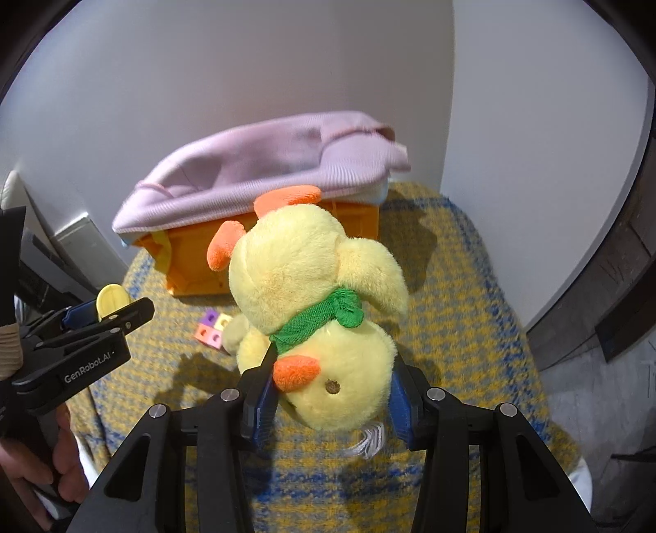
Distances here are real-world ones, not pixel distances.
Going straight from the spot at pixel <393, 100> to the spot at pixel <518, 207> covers 11 inches.
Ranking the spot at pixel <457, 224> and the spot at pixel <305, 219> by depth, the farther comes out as the spot at pixel <457, 224>.
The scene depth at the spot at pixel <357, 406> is 3 inches.
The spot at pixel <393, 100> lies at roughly 14 inches from the camera.
